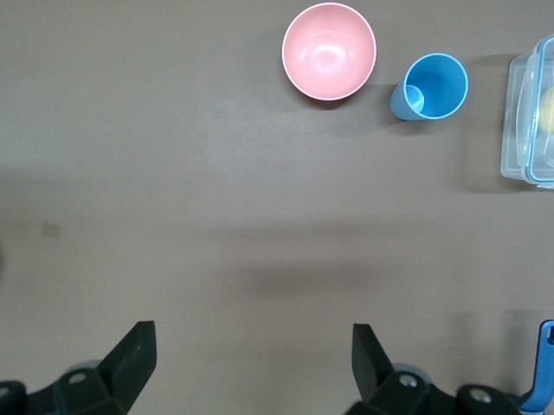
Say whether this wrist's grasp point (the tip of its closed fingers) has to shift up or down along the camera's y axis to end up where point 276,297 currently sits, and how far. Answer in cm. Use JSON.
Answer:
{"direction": "down", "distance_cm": 9.3}

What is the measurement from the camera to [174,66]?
53.7 centimetres

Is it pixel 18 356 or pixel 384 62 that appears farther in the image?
pixel 18 356

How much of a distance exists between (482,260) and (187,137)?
53.5cm

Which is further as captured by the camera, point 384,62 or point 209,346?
point 209,346

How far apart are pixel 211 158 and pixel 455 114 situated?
1.318ft

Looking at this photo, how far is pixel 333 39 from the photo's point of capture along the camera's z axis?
50.8cm

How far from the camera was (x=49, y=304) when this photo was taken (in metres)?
0.588

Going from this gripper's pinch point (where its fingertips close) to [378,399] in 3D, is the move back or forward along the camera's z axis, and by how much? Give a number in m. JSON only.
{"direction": "back", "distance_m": 0.070}

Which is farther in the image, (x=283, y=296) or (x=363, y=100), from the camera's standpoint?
(x=283, y=296)

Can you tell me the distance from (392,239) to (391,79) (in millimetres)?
258

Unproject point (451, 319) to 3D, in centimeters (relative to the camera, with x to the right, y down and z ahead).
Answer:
(29.7, 19.1, 57.4)

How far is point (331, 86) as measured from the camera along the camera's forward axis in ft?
1.709

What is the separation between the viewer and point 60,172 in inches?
22.07

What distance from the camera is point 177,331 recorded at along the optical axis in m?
0.588

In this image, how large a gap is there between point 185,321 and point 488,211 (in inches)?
21.55

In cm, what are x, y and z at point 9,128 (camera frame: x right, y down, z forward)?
(-45.0, -13.5, 55.4)

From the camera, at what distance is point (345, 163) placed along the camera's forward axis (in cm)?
54.8

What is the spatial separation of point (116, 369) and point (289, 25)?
48.8cm

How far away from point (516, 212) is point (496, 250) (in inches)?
2.77

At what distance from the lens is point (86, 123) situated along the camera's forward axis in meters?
0.550

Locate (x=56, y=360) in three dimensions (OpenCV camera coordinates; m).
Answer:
(-0.403, 0.276, 0.600)

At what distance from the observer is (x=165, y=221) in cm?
56.5

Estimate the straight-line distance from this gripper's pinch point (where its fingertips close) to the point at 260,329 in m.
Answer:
0.447

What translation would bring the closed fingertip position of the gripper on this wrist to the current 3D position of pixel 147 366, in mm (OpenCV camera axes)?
(-45, 7, -23)
